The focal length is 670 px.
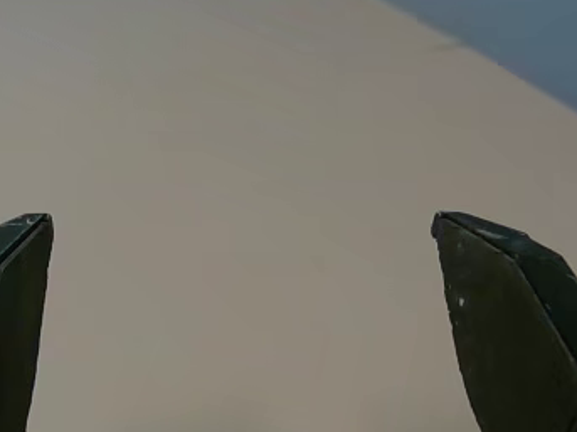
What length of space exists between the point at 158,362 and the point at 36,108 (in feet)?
0.792

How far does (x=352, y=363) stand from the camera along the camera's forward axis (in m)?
0.233

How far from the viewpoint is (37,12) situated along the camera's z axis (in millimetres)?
566

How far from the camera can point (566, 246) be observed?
29.7 cm

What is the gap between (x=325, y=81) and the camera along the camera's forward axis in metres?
0.445

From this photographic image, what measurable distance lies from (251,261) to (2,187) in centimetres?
14.1

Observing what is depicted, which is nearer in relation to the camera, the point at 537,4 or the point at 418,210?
the point at 418,210

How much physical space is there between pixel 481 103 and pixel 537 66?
88.7 centimetres

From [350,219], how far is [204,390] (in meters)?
0.119

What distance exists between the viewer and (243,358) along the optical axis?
23.2cm

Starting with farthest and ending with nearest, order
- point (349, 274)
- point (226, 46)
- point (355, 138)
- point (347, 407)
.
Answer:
point (226, 46) → point (355, 138) → point (349, 274) → point (347, 407)

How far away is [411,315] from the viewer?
10.06 inches

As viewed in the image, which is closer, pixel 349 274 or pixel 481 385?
pixel 481 385

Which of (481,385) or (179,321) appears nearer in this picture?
(481,385)

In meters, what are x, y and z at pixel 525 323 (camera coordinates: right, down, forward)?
(0.032, 0.015, 0.096)

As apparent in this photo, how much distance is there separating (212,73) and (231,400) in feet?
0.948

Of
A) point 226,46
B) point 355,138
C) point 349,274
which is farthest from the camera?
point 226,46

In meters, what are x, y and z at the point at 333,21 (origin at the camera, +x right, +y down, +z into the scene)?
(0.036, -0.162, 0.557)

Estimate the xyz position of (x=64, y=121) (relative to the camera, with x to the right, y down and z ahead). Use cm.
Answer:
(-13.6, -5.7, 38.7)

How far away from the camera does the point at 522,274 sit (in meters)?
0.098

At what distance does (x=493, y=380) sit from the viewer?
0.339 feet

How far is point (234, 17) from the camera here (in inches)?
22.16

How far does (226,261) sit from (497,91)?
0.795 ft
